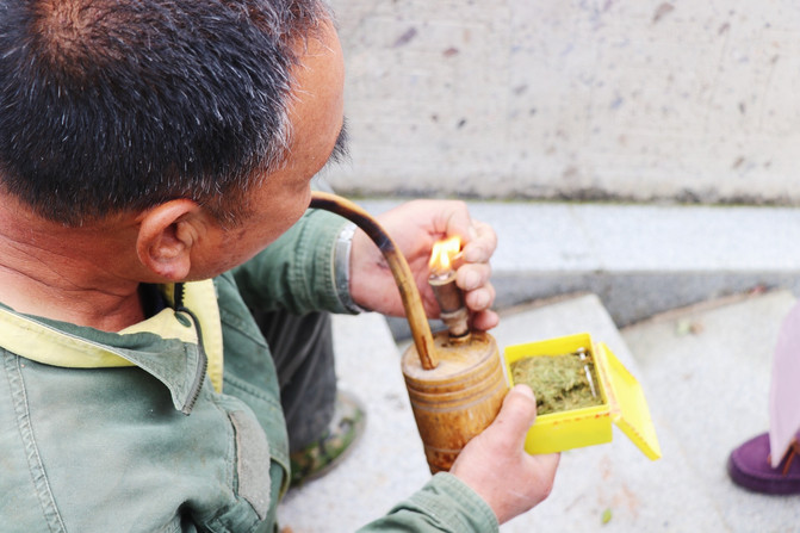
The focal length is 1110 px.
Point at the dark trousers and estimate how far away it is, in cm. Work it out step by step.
Location: (302, 371)
Edge pixels: (293, 315), (312, 441)
Apparent size = √((312 − 293)² + (441 − 315)²) = 127 px
Actual size ≈ 14.0 cm
Depth = focal length × actual size ÷ apparent size = 1110 × 14.0 ÷ 127 = 122.4 cm
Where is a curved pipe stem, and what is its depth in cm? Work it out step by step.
Location: (395, 267)
Edge pixels: (318, 191), (435, 365)
Apparent size = √((435 − 318)² + (365 − 191)²) = 210 px
Actual size ≈ 18.2 cm
Depth = focal length × actual size ÷ apparent size = 1110 × 18.2 ÷ 210 = 96.2 cm
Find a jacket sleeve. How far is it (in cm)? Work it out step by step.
Location: (297, 268)
Edge pixels: (249, 307), (346, 223)
Apparent size = √((346 − 249)² + (307 − 223)²) = 128 px
Actual size ≈ 12.7 cm
Depth = focal length × actual size ÷ apparent size = 1110 × 12.7 ÷ 128 = 110.1 cm
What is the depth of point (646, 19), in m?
1.635
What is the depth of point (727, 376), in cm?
156.9
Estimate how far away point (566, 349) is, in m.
1.029
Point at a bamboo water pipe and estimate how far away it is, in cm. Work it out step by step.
Location: (438, 359)
Edge pixels: (333, 194), (473, 435)
Apparent size = √((473 − 333)² + (435 − 194)²) = 279 px
Actual size ≈ 23.7 cm
Depth = focal length × actual size ÷ apparent size = 1110 × 23.7 ÷ 279 = 94.3 cm
